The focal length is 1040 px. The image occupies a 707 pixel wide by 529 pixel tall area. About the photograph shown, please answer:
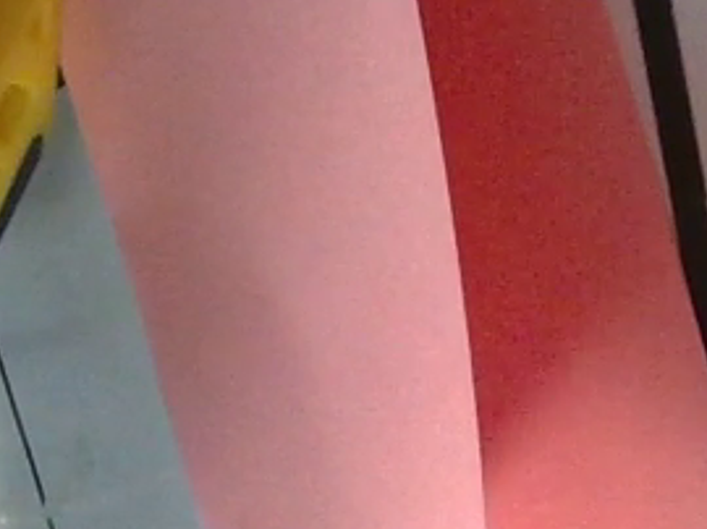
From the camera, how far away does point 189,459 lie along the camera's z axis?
17.8 cm

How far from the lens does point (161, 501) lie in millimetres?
197

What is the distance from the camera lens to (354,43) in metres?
0.12

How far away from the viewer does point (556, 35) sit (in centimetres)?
9.6

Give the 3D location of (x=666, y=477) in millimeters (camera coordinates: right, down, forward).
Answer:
(29, 20, 94)

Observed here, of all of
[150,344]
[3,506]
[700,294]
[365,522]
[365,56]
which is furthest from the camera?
[3,506]

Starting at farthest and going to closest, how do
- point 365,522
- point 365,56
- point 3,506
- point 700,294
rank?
point 3,506, point 365,522, point 365,56, point 700,294

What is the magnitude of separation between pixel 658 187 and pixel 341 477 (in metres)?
0.07

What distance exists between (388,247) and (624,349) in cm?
3.4

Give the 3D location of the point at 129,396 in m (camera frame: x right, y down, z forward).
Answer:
(-0.041, 0.025, 0.196)

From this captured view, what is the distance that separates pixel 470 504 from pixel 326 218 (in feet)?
0.13

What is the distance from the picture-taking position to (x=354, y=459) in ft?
0.45

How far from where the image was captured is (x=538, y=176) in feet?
0.33

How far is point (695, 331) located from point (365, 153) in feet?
0.15

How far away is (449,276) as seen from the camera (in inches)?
4.43

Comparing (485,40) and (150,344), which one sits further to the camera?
(150,344)

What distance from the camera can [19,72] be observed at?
6.18 inches

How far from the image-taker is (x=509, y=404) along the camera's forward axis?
0.11m

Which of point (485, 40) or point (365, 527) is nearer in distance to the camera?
point (485, 40)

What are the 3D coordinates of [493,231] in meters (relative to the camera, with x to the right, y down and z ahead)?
(0.014, -0.003, 0.106)

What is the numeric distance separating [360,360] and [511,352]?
0.03 m

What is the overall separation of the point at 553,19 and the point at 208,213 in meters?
0.07
